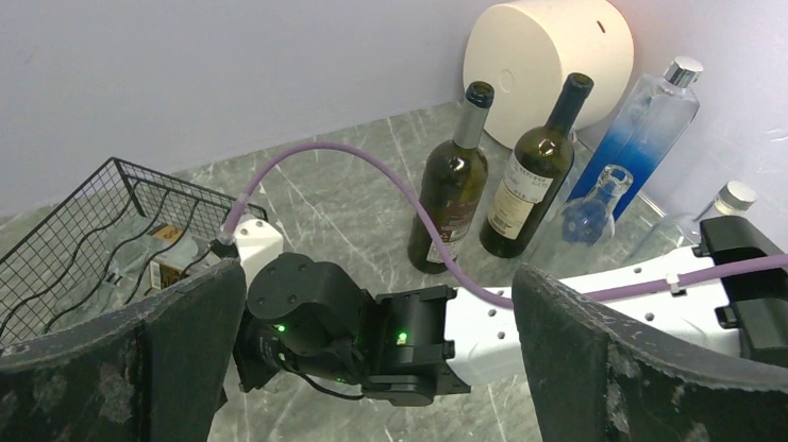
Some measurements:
### How far the fingers are from the black cap at (481, 92)?
Looks like 0.352 m.

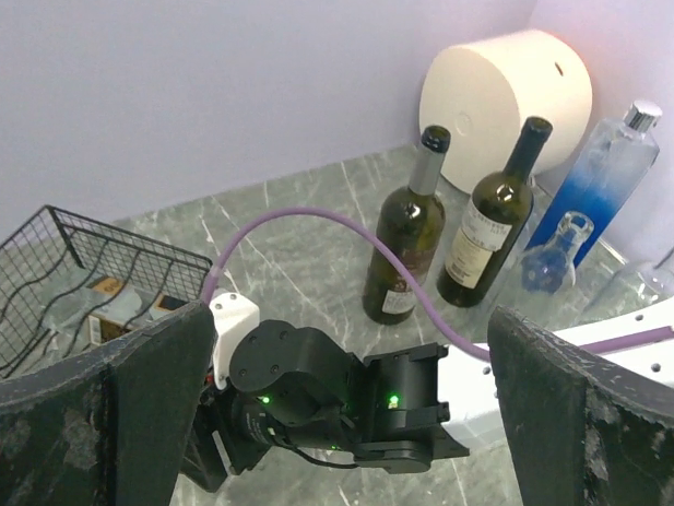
### How far the fingers are from the black cap at (436, 136)?
Looks like 0.336 m.

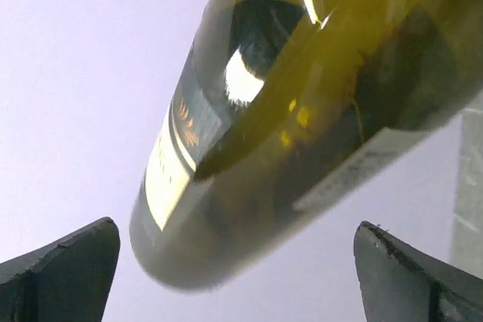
### How far the fingers are from the bottle at (350, 46)?
Looks like 0.088 m.

